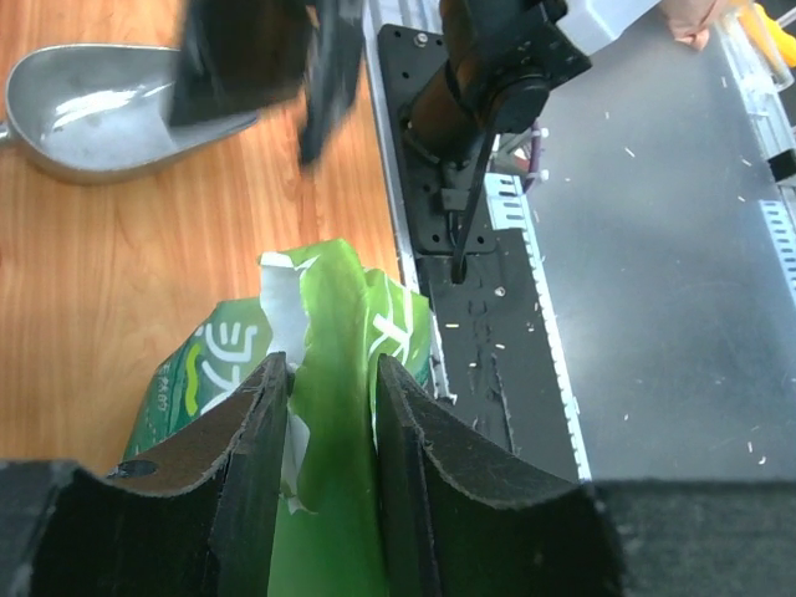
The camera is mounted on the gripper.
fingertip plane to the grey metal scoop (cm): 22
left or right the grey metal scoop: left
